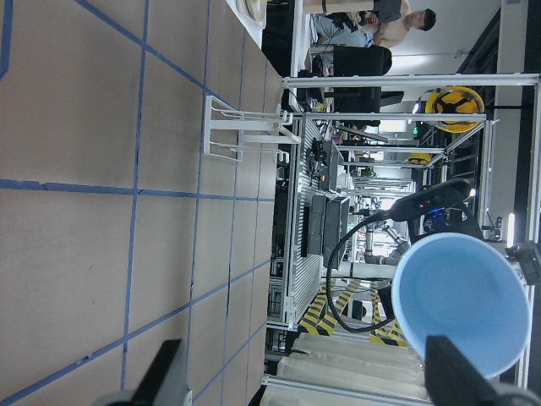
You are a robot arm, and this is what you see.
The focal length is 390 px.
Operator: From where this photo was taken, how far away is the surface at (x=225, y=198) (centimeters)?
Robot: 104.0 centimeters
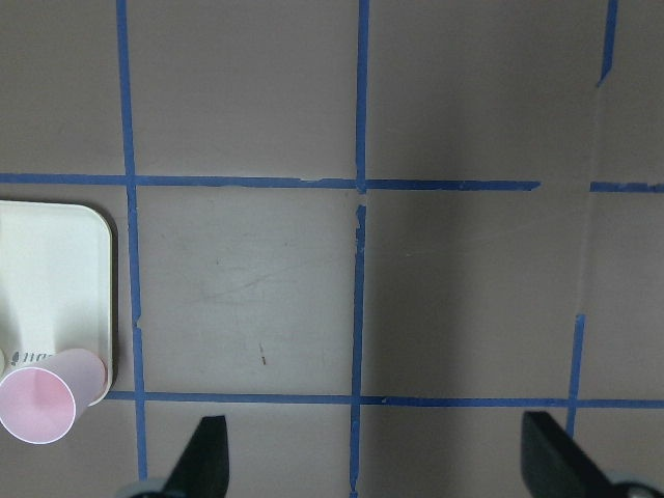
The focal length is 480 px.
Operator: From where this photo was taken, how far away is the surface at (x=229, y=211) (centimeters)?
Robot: 50.8 centimeters
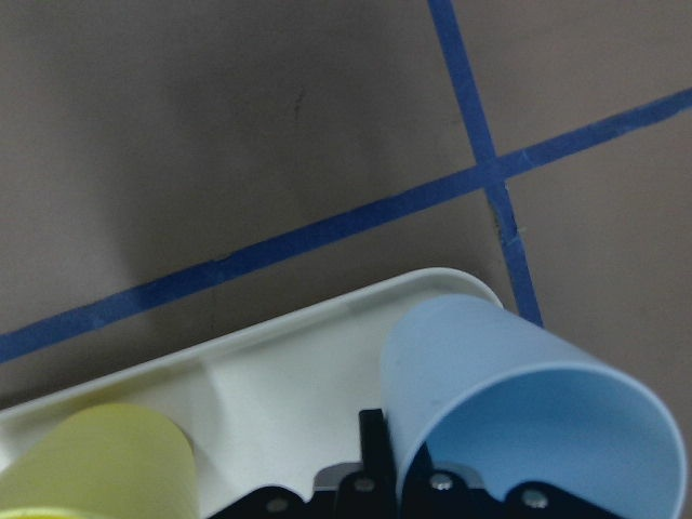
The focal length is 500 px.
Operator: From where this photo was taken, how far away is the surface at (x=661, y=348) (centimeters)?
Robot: 25.1 centimeters
